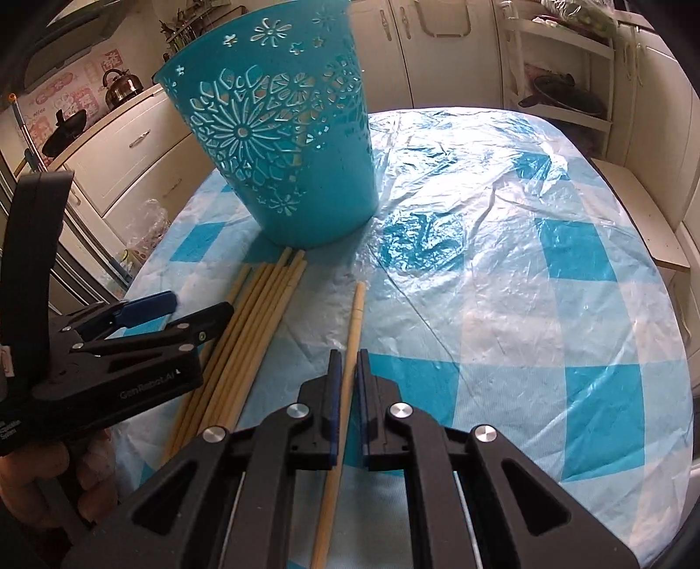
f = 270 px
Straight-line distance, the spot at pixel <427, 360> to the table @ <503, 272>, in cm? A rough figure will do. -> Approximately 7 cm.
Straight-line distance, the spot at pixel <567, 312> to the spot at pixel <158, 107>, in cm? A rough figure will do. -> Approximately 159 cm.
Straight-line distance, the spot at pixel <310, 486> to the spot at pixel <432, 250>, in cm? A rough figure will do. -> Approximately 15 cm.
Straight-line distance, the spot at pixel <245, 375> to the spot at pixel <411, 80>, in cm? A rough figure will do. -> Approximately 112 cm.
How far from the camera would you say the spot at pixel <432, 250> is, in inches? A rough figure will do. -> I'd say 6 in.
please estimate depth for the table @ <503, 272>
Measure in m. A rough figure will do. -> Depth: 0.14 m.
